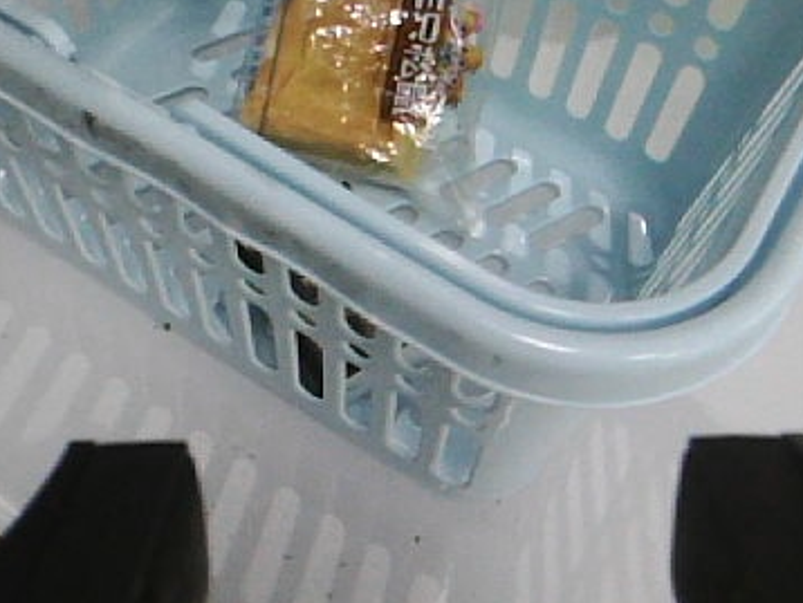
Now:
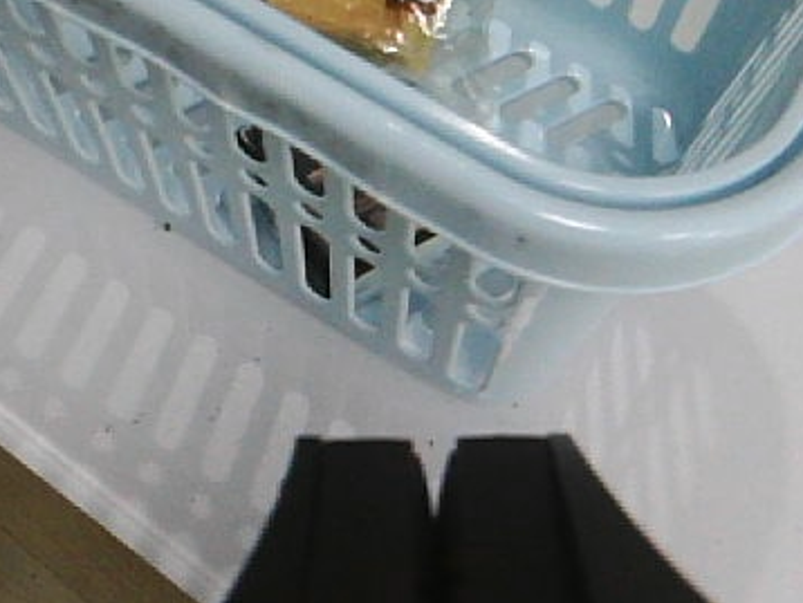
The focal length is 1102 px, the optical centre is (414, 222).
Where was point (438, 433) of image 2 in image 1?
[424, 528]
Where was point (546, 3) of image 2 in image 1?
[528, 113]
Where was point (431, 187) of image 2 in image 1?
[417, 310]
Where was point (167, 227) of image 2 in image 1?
[166, 327]
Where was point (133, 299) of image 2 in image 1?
[133, 396]
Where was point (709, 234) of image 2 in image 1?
[668, 355]
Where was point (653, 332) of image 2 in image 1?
[631, 430]
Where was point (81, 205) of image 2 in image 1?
[85, 304]
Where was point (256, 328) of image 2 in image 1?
[251, 425]
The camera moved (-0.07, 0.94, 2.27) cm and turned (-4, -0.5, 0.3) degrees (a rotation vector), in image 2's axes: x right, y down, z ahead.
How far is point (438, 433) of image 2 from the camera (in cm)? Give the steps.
In image 1: (424, 528)
Lens distortion: small
Corrected for the turn = (424, 528) rotated by (4, 0.5, -0.3) degrees = (435, 447)
Disparity in y = 447 - 433 = 14 px
Pixels from centre = 447 - 222 = 225 px
Depth = (focal length * move down - pixels from centre * move ahead) / disparity = (1102 * 0.94 - 225 * 2.27) / 14 = (1035.88 - 510.75) / 14 = 525.13 / 14 = 37.5 cm
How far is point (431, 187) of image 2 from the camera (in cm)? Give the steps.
In image 1: (417, 310)
Lens distortion: small
Corrected for the turn = (417, 310) rotated by (4, 0.5, -0.3) degrees = (427, 233)
Disparity in y = 233 - 187 = 46 px
Pixels from centre = 233 - 222 = 11 px
Depth = (focal length * move down - pixels from centre * move ahead) / disparity = (1102 * 0.94 - 11 * 2.27) / 46 = (1035.88 - 24.97) / 46 = 1010.91 / 46 = 22.0 cm
